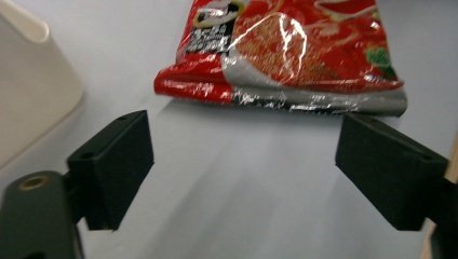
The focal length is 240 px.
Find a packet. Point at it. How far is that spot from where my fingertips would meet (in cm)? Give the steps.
Where the fingertips would meet: pixel (250, 133), depth ≈ 11.2 cm
Packet: pixel (292, 55), depth ≈ 14.6 cm
Forward = object depth - fingertip depth = 14.6 - 11.2 = 3.4 cm
Right of the fingertips ≈ 2.9 cm
Down from the fingertips ≈ -4.8 cm
Straight-line distance = √(forward² + right² + down²) = √(3.4² + 2.9² + (-4.8)²) = 6.6 cm
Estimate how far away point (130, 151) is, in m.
0.09
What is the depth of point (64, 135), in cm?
15.9
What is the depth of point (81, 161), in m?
0.07
